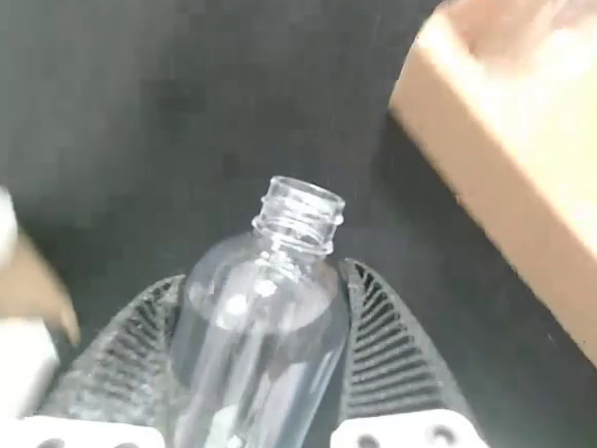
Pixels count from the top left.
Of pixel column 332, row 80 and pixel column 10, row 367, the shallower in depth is pixel column 10, row 367.
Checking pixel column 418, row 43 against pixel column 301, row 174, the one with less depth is pixel column 418, row 43.
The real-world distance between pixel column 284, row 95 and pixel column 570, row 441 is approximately 185 millimetres.
